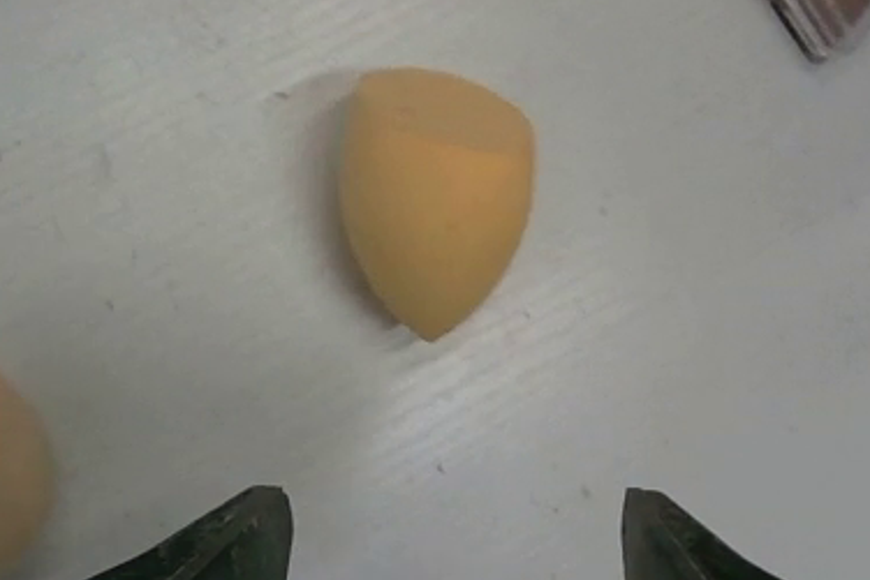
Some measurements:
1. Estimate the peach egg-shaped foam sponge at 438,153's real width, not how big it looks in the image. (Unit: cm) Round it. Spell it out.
Four centimetres.
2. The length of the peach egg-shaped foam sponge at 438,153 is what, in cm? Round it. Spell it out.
Five centimetres.
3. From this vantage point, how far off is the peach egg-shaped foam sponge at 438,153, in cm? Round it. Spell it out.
Seventeen centimetres.
